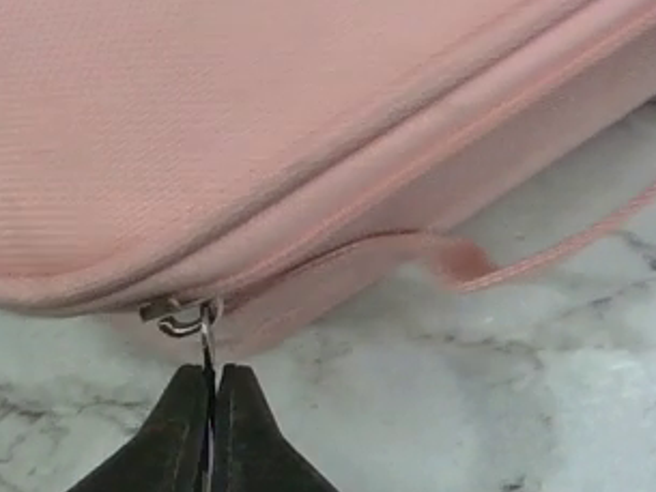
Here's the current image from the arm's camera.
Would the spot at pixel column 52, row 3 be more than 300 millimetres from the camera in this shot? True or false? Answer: False.
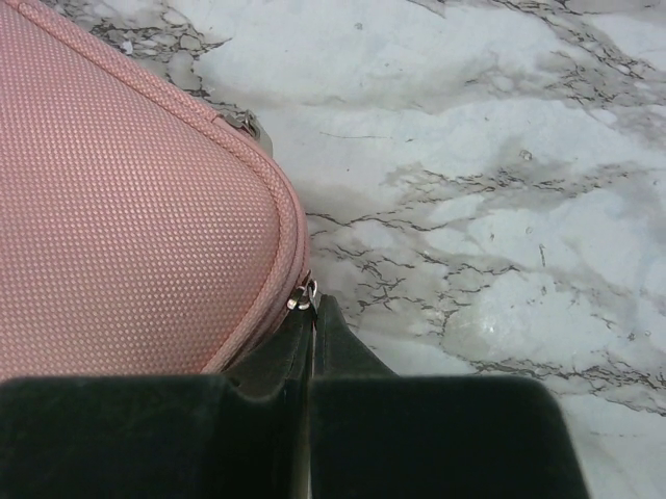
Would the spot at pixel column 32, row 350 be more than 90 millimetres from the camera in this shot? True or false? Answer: True.
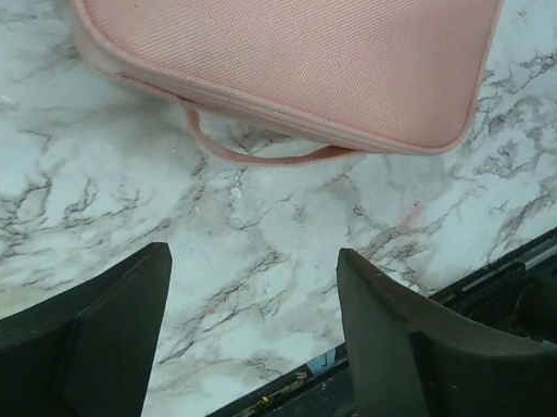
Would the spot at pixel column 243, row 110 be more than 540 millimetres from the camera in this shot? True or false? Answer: False.
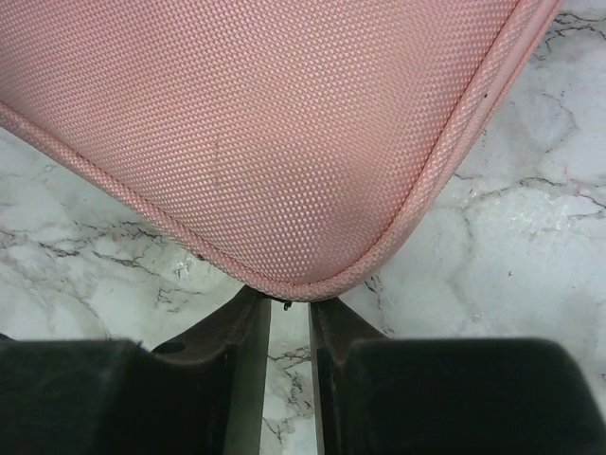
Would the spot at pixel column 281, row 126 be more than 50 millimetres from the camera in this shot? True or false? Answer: True.
